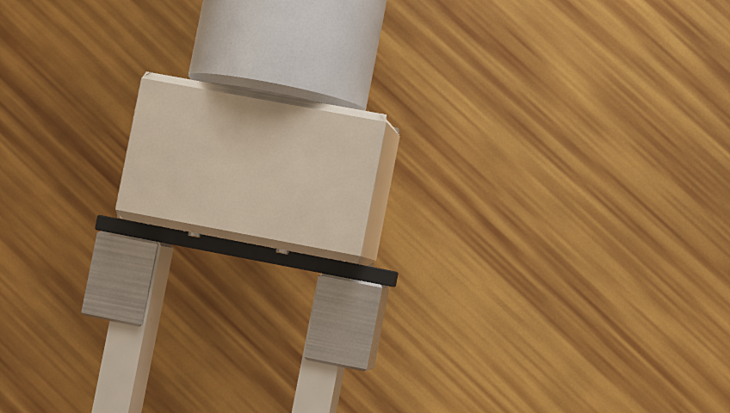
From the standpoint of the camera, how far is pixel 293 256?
2.130 ft

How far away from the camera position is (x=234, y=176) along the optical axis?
63.5 cm

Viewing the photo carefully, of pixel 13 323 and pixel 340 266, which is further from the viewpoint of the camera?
pixel 13 323

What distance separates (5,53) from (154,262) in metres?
0.212

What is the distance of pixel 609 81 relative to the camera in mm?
814

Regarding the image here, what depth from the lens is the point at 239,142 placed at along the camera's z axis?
63.5 centimetres

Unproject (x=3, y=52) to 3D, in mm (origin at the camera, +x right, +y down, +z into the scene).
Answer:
(-172, -73, 816)

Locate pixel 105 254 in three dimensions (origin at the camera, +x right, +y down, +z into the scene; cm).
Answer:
(-9.9, 1.8, 65.2)

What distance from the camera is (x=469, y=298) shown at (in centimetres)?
79.8

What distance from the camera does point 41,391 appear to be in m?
0.792

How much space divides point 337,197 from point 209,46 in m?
0.074

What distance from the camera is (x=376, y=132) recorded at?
0.629m

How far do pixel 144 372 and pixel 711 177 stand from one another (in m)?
0.298

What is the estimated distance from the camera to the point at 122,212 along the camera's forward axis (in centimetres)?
63.9

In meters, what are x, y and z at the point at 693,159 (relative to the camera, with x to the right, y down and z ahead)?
(0.155, -0.022, 0.808)

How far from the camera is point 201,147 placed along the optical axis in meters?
0.637

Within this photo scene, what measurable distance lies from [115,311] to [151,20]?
213mm

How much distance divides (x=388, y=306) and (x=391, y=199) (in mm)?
51

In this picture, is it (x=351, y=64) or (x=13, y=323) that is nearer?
(x=351, y=64)

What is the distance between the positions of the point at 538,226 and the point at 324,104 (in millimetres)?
200

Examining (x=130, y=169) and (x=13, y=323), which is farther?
(x=13, y=323)
